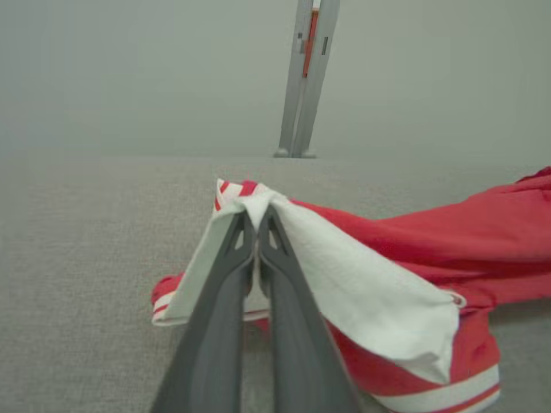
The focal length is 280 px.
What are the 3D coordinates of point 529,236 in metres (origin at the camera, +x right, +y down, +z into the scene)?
(0.169, 0.020, 0.197)

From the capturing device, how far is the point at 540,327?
21.9cm

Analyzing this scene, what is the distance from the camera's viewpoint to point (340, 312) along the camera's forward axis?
11.6 centimetres

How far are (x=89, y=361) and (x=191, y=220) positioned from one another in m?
0.14

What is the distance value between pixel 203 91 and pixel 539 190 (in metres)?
0.57

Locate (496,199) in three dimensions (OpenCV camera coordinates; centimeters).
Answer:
(17.7, -0.6, 23.8)

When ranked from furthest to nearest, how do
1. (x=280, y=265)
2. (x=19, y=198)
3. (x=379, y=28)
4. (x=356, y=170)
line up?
(x=379, y=28)
(x=356, y=170)
(x=19, y=198)
(x=280, y=265)

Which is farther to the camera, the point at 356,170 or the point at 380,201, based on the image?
the point at 356,170

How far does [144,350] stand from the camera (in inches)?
6.52

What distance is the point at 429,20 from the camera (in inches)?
22.99

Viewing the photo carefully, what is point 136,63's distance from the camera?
54.1 centimetres

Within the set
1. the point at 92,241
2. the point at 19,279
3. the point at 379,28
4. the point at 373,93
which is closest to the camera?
the point at 19,279

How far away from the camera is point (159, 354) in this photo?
0.541 ft

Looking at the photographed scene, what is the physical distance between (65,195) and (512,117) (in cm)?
100.1

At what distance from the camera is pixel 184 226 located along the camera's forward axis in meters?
0.25

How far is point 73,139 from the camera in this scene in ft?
1.99

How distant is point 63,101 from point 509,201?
0.76m

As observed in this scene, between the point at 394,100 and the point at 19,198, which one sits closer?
the point at 19,198

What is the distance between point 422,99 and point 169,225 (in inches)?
27.10

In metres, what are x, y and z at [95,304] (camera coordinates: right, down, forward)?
(-0.125, 0.068, 0.183)

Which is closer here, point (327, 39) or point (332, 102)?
point (327, 39)

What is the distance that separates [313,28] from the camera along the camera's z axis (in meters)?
0.56

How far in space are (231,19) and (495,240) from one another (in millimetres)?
564
